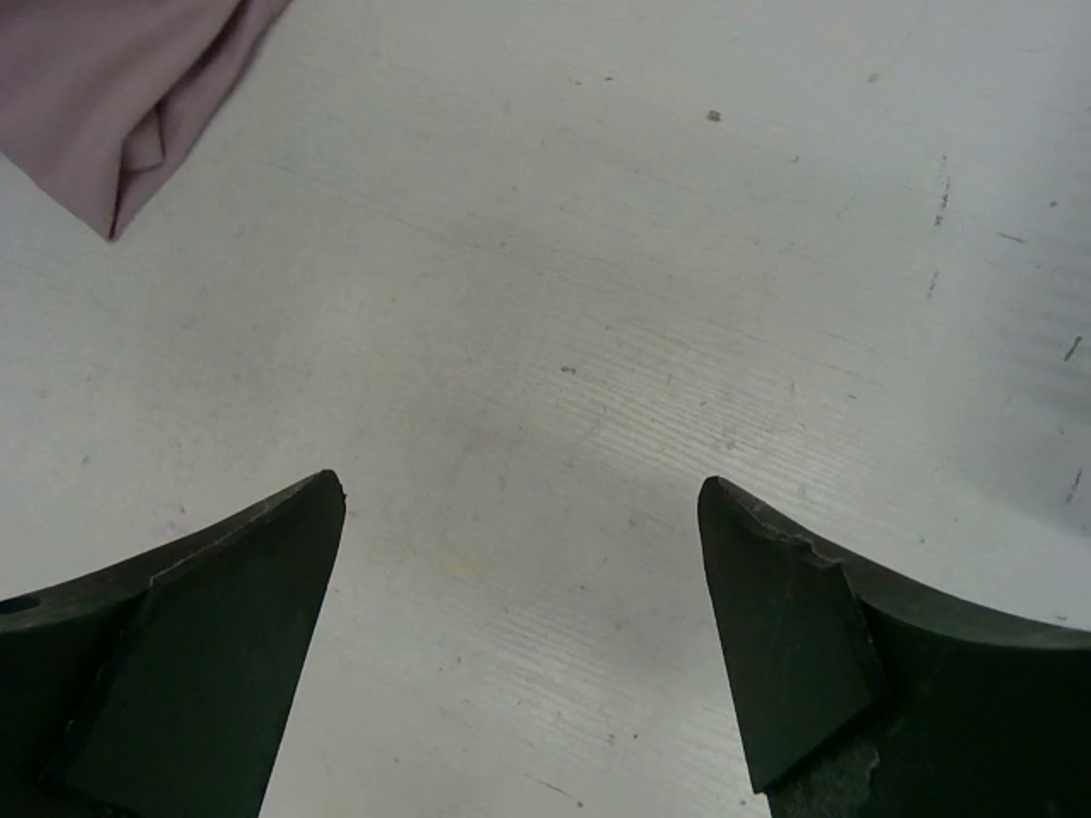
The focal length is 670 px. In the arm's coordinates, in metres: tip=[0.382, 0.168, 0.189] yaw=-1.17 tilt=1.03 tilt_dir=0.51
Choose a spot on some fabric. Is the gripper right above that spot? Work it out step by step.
Fabric: at (111, 84)
Spot straight below the gripper: (595, 501)
Offset right in the picture: about -0.277 m
Offset up in the picture: about 0.235 m
Picture right, in the arm's axes = (cos(yaw), sin(yaw)) = (cos(-1.17), sin(-1.17)) = (0.390, -0.921)
Picture up, in the arm's axes = (-sin(yaw), cos(yaw)) = (0.921, 0.390)
Move = offset right * picture right + offset up * picture up = -0.277 * (0.390, -0.921) + 0.235 * (0.921, 0.390) = (0.108, 0.347) m
Goal = tip + move = (0.382, 0.168) + (0.108, 0.347) = (0.490, 0.515) m
Length of the move = sqrt(0.108^2 + 0.347^2) = 0.363 m
Lined up (within 0.02 m)? 0.363 >= 0.02, so no
